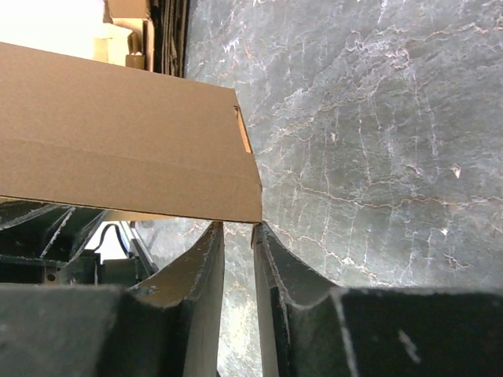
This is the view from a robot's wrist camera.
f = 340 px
Query: Camera view: the cardboard at (45, 126) left or right of the gripper?
Result: left
Query: Tell me the along-axis distance from the gripper's tips to the cardboard at (45, 126). [centimetres]
Result: 1.5 cm
